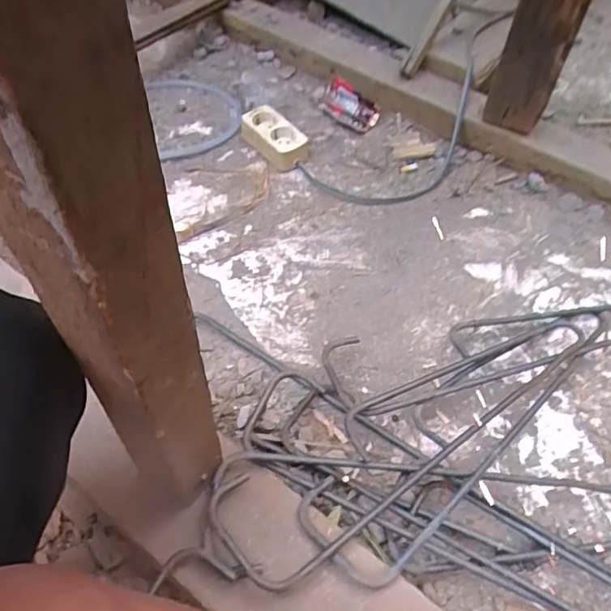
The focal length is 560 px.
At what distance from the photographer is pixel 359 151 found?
85.0 cm

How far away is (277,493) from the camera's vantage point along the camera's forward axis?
0.499 metres

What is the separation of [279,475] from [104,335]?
0.958ft

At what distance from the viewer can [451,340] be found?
652 millimetres

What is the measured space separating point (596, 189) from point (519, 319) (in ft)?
0.805

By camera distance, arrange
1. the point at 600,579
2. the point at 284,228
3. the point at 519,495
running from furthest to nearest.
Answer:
the point at 284,228 → the point at 519,495 → the point at 600,579

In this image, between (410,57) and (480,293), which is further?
(410,57)

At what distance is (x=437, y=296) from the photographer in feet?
2.294

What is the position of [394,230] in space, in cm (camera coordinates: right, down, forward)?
(11.9, -10.1, 75.9)

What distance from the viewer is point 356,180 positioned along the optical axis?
0.814m

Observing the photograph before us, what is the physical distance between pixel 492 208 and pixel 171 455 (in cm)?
57.7

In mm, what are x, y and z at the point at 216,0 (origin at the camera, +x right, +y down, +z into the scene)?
(-142, -487, 902)

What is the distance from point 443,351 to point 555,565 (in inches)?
9.54

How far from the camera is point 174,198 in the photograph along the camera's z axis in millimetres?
802

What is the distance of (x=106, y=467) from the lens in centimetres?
51.8

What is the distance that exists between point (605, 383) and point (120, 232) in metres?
0.585

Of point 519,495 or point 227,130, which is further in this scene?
point 227,130

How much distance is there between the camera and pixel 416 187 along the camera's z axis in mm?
805

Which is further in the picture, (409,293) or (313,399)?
(409,293)

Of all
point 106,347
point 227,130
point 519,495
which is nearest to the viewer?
point 106,347

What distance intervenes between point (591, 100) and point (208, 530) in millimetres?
876

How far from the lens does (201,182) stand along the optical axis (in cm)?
82.3

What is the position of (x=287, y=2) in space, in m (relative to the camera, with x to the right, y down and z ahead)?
(-0.033, -0.554, 1.031)
